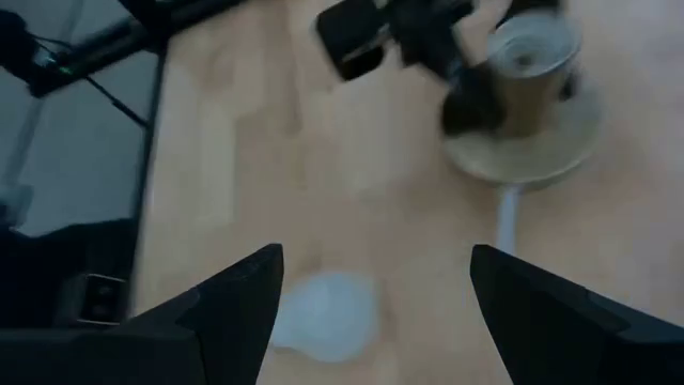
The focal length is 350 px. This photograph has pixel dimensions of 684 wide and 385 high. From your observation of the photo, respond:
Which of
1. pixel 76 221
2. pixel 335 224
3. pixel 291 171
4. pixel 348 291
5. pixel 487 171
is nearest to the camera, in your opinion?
pixel 487 171

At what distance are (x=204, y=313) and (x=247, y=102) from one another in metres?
0.390

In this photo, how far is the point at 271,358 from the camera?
274mm

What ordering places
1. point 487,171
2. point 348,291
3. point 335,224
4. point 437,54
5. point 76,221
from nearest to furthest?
point 437,54, point 487,171, point 348,291, point 335,224, point 76,221

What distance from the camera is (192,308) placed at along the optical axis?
65mm

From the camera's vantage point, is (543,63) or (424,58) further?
(424,58)

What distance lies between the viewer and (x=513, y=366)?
0.279 ft

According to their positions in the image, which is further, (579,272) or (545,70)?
(579,272)

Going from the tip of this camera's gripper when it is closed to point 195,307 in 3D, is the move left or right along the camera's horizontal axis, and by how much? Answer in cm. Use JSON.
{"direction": "left", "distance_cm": 3.9}

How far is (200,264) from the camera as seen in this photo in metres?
0.337

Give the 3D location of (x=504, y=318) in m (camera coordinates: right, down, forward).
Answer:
(0.040, 0.031, 0.088)

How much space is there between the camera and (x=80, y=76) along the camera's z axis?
593 mm

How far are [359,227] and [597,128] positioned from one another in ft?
0.593

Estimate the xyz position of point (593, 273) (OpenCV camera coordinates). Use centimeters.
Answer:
(16.4, 5.1, 22.8)

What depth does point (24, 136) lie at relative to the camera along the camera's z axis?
0.561 m

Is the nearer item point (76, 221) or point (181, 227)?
point (181, 227)

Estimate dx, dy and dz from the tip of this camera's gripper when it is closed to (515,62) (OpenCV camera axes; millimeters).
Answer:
(76, -86, 67)

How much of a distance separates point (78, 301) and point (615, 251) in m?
0.428

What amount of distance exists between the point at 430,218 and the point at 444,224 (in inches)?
0.47

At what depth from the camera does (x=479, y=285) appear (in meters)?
0.101

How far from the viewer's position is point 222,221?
351mm

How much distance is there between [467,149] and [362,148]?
4.71 inches

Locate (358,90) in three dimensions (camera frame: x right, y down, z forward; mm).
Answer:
(14, -110, 366)

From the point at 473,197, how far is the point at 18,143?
2.267 ft

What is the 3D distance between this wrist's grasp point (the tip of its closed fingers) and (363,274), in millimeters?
176

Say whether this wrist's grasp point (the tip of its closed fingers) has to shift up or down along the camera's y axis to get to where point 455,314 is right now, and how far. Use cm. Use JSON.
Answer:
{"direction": "down", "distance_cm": 6.5}

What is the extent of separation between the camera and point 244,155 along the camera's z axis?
381 millimetres
